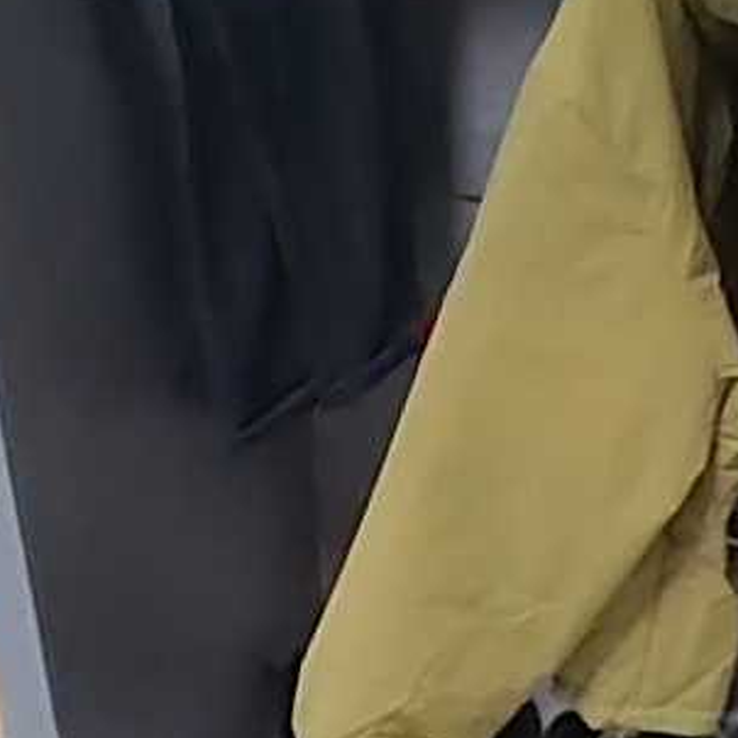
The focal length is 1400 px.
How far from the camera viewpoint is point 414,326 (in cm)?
126.7

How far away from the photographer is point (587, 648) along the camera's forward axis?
38.66 inches

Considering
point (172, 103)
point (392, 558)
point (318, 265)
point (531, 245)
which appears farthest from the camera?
point (318, 265)

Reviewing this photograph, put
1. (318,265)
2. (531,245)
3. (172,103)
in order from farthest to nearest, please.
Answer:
1. (318,265)
2. (172,103)
3. (531,245)

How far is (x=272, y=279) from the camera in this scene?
1.135 metres

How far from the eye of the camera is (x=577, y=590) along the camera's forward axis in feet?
2.963

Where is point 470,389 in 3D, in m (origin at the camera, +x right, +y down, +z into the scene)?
(0.059, 0.012, 0.816)

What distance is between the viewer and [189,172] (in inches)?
41.43

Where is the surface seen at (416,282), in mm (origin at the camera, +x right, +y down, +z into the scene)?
(43, -78, 1262)

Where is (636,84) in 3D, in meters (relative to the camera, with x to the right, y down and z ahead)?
(0.146, -0.155, 0.758)

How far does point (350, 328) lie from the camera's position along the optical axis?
3.984 ft

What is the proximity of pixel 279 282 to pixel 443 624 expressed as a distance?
353mm

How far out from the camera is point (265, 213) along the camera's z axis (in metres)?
1.083

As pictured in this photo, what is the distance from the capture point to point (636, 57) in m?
0.751

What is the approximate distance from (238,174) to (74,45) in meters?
0.154

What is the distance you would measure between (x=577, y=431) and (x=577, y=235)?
123 mm

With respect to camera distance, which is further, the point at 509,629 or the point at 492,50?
the point at 492,50

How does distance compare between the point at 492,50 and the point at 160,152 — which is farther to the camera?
the point at 492,50

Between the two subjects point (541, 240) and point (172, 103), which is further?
point (172, 103)

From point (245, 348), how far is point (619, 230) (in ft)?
1.494

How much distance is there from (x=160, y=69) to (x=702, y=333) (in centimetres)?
42.8

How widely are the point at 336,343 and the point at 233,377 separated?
0.305 feet

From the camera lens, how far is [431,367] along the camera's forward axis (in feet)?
2.662
